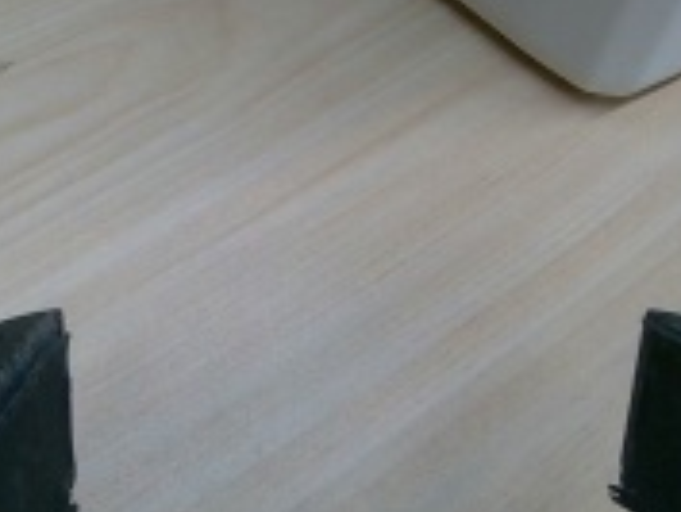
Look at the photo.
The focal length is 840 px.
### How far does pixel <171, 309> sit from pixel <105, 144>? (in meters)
0.05

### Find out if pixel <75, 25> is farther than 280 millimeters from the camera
Nope

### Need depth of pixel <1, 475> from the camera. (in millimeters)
73

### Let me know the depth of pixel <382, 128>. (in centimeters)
20

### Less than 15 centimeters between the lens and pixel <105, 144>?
Nope

